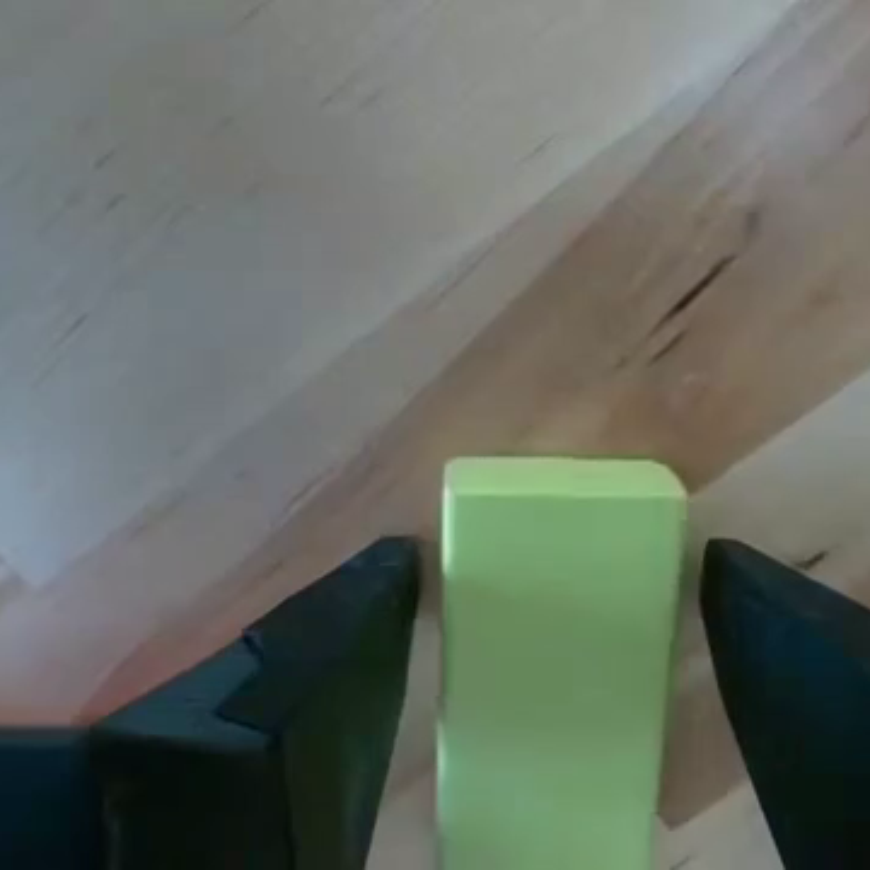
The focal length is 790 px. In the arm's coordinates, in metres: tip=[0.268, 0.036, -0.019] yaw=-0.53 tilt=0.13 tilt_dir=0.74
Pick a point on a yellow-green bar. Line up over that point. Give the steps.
Yellow-green bar: at (559, 634)
Where the gripper would land: (572, 578)
Error right in the picture ~ -0.004 m
Error up in the picture ~ 0.000 m
Picture right, in the arm's axes = (cos(yaw), sin(yaw)) = (cos(-0.53), sin(-0.53)) = (0.863, -0.506)
Picture up, in the arm's axes = (-sin(yaw), cos(yaw)) = (0.506, 0.863)
Move = error right * picture right + error up * picture up = -0.004 * (0.863, -0.506) + 0.000 * (0.506, 0.863) = (-0.003, 0.002) m
New position = tip + move = (0.268, 0.036) + (-0.003, 0.002) = (0.265, 0.038) m
Length of the move = sqrt((-0.003)**2 + 0.002**2) = 0.004 m
Already lined up (within 0.02 m)? 0.004 < 0.02, so yes
